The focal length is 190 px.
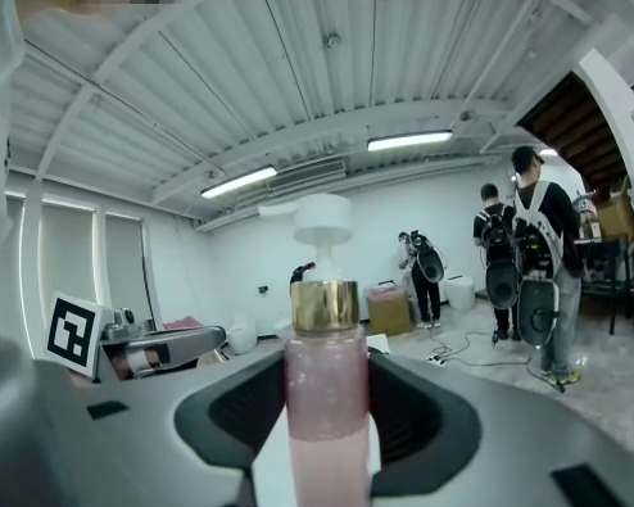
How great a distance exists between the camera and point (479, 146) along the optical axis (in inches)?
110.77

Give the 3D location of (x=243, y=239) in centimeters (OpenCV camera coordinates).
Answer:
(-156.5, -29.9, 395.4)

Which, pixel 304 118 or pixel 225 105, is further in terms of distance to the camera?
pixel 304 118

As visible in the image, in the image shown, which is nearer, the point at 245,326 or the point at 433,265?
the point at 433,265

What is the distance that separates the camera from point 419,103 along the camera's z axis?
6.042ft

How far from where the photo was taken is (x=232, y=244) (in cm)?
399.3

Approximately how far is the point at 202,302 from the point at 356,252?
10.333 feet

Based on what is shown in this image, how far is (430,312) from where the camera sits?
2.512 metres

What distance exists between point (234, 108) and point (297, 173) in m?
1.362

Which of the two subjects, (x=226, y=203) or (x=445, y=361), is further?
(x=226, y=203)

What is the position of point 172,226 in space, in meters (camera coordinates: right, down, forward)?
(-2.727, -0.505, 3.175)

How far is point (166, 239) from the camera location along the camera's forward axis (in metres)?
2.986

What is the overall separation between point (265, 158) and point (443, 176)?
3406 mm

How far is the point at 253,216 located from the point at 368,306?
284.8cm

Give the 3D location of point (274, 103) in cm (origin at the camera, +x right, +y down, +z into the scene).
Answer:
(-47.3, -158.0, 171.3)

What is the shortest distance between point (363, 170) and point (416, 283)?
2476 mm

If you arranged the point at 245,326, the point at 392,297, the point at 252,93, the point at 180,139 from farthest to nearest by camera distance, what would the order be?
the point at 245,326 > the point at 392,297 > the point at 180,139 > the point at 252,93

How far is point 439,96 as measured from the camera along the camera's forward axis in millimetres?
1759

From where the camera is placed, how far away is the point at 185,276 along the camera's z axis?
322.3 cm

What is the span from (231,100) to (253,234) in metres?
2.660

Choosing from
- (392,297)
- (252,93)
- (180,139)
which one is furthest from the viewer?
(392,297)

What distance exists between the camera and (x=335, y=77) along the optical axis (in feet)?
4.896

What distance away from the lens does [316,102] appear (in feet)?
5.885
